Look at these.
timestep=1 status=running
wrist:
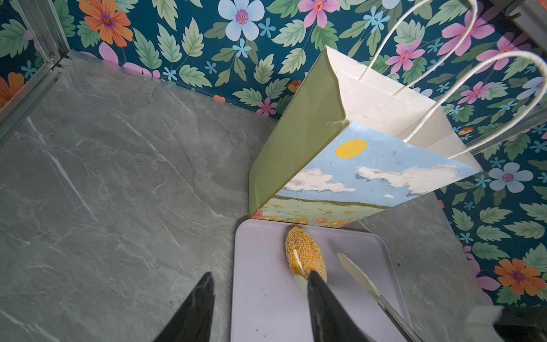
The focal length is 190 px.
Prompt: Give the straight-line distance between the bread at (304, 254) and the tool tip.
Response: The bread at (304, 254) sits 260 mm from the gripper's fingertips.

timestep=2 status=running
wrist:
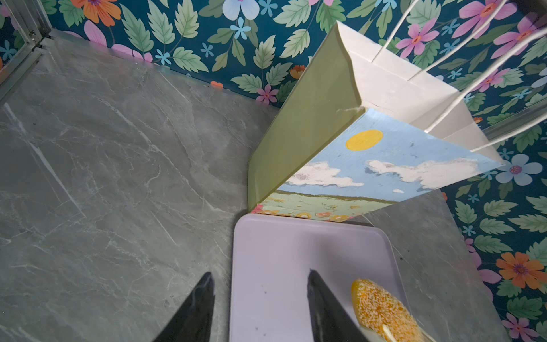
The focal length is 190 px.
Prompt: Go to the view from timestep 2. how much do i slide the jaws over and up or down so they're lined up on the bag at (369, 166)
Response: The alignment correction needed for the bag at (369, 166) in the gripper's own frame is 119 mm to the right and 1 mm up.

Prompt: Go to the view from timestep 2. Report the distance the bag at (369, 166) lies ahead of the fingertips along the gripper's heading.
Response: Looking down the gripper's axis, the fingertips are behind the bag at (369, 166) by 126 mm.

